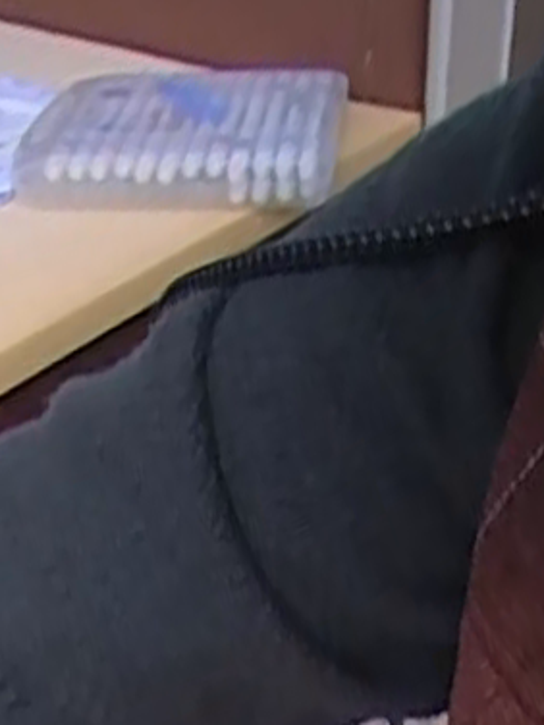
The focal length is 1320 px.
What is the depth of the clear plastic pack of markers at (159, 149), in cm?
81.4
